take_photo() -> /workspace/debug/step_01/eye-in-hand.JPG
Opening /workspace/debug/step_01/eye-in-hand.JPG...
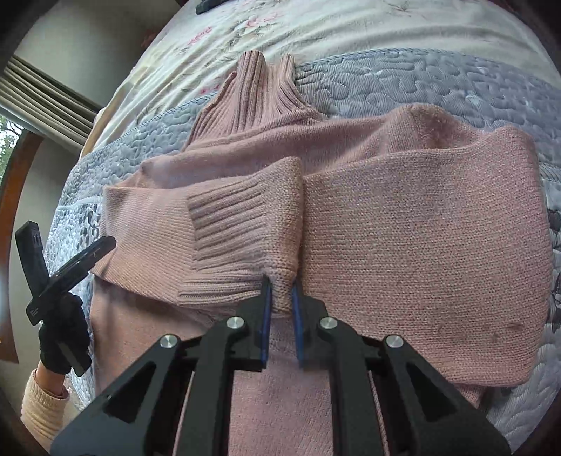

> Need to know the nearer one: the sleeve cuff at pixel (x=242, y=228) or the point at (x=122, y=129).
sleeve cuff at pixel (x=242, y=228)
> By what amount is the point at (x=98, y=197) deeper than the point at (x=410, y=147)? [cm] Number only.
20.9
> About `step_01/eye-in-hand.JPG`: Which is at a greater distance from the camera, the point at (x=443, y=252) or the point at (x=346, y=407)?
point at (x=443, y=252)
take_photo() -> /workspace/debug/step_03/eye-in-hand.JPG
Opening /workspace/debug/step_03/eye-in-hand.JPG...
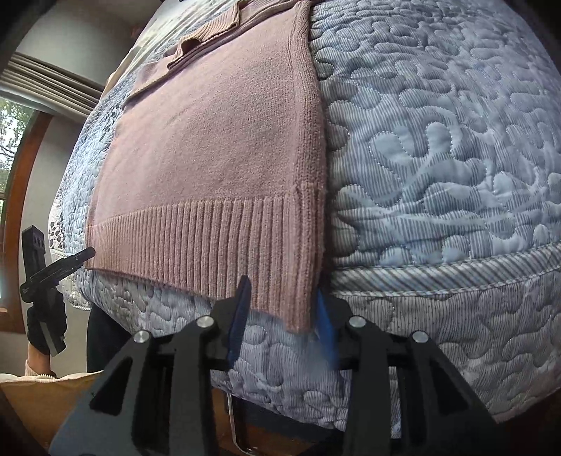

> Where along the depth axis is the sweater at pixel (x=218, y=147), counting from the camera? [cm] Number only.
17.2
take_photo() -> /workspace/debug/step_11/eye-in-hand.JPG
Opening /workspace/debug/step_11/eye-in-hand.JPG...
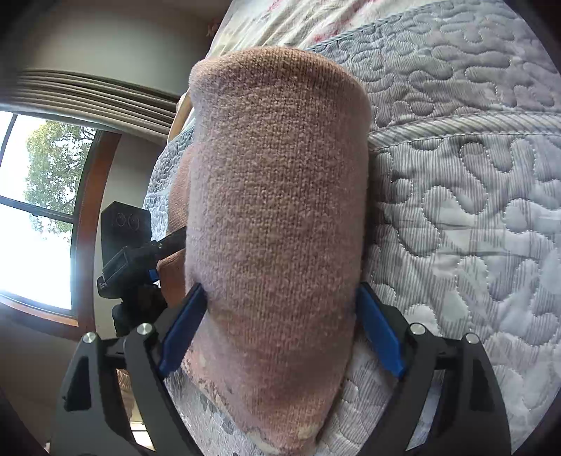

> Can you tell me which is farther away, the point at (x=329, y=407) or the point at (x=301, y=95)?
point at (x=329, y=407)
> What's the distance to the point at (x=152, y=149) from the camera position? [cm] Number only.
110.2
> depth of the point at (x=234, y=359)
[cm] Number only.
10.3
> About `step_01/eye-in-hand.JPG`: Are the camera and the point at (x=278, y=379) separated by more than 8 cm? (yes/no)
Yes.
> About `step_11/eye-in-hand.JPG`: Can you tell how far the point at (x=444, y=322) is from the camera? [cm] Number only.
8.2
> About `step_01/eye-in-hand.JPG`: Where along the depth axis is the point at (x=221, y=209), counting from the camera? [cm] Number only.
15.0
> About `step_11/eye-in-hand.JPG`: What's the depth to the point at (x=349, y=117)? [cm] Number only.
9.6
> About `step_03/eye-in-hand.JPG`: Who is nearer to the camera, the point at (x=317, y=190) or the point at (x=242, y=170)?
point at (x=317, y=190)
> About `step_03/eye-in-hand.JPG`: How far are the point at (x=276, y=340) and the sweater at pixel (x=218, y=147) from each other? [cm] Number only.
16.0
